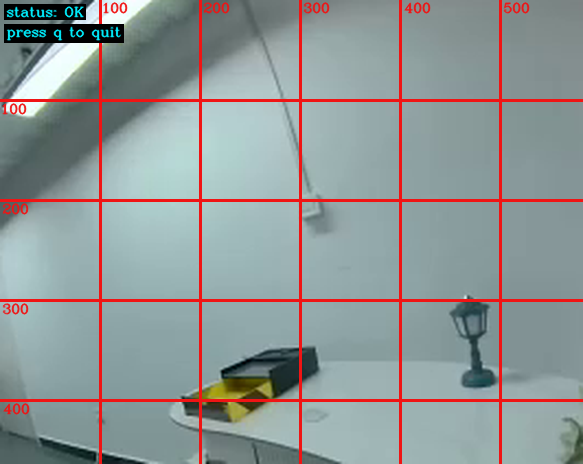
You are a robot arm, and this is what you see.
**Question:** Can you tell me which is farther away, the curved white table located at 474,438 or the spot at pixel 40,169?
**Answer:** The spot at pixel 40,169 is more distant.

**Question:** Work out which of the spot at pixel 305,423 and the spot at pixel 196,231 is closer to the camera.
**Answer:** The spot at pixel 305,423 is nearer the lens.

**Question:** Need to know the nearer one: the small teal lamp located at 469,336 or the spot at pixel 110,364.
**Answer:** Looks like the small teal lamp located at 469,336.

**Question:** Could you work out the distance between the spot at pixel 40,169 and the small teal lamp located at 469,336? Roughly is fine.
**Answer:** My estimate is 3.0 metres.

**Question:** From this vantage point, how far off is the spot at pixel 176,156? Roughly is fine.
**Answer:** 1.7 metres or so.

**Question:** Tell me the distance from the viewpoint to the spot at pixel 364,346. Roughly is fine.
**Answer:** Close to 1.3 metres.

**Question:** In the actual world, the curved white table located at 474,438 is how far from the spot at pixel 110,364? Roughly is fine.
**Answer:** Looks like 2.0 metres.

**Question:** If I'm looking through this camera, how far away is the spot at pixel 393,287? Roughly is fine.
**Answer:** Maybe 1.2 metres.

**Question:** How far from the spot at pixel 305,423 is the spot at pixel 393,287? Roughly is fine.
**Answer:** ~0.7 metres

